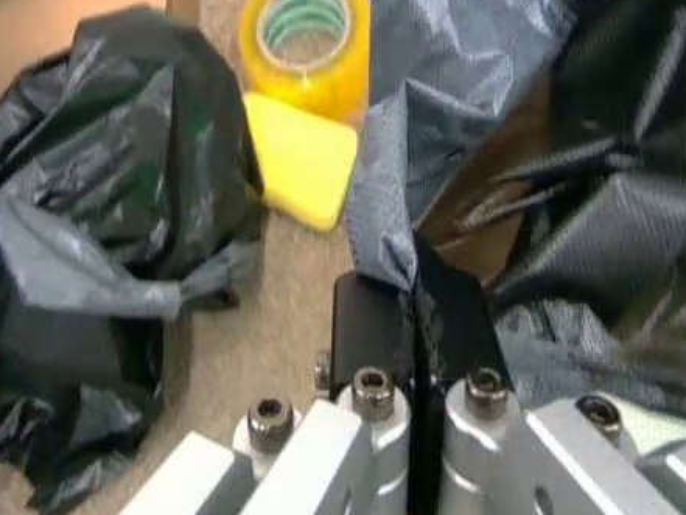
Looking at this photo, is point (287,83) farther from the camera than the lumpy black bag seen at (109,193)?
yes
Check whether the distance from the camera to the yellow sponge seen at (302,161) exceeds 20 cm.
yes
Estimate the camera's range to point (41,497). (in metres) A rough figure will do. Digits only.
0.34
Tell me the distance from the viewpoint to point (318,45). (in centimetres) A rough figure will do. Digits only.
48
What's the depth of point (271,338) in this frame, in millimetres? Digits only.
390
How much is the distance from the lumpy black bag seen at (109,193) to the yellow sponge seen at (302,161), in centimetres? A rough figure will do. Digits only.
16
